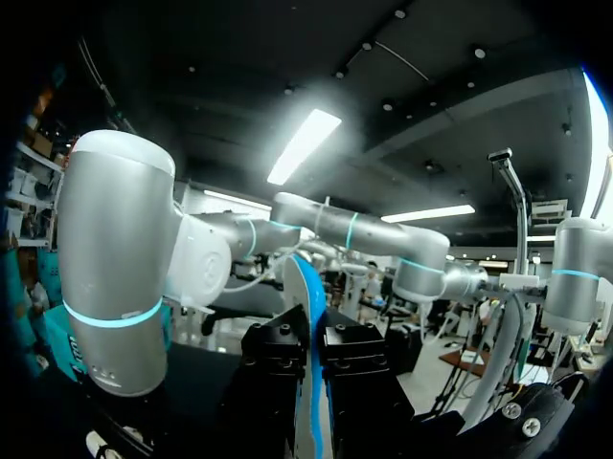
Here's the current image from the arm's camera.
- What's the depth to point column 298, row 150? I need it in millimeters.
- 2138 millimeters
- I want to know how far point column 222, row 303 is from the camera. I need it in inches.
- 49.8 inches
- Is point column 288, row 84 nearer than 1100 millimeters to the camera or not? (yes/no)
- no
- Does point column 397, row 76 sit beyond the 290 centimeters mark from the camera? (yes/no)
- no
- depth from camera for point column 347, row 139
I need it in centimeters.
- 263.5 centimeters
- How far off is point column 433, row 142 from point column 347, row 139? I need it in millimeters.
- 1234 millimeters
